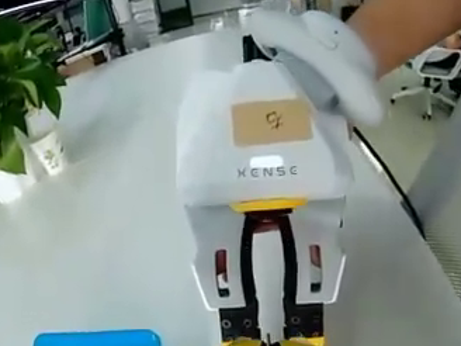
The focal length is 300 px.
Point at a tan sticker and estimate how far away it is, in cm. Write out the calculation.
Pixel: (273, 121)
Edge pixels: (232, 125), (310, 118)
Span in the image = √((310 - 232)² + (125 - 118)²) = 78 px
Physical span ≈ 2.5 cm
Distance from the camera = focal length × physical span / span in the image = 300 × 2.5 / 78 = 9.6 cm
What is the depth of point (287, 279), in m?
0.169
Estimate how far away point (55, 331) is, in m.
0.231
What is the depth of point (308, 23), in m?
0.091
